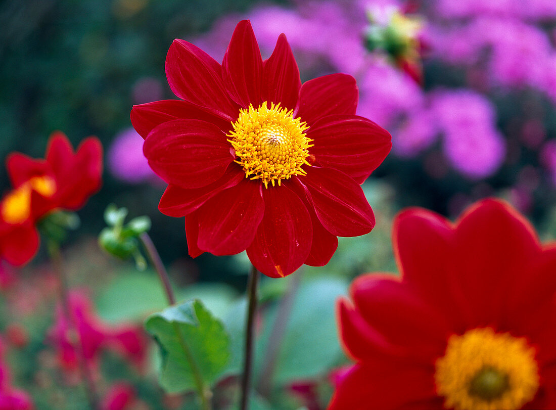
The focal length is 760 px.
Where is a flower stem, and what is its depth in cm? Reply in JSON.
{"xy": [171, 302], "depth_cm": 24.2}
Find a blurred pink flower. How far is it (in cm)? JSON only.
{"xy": [93, 336], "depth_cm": 36.1}
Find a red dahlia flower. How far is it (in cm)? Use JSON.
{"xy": [260, 153], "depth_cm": 21.4}
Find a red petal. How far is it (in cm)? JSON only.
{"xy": [493, 258], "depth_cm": 22.0}
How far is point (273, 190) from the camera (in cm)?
21.3
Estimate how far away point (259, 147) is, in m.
0.21
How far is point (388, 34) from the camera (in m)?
0.35
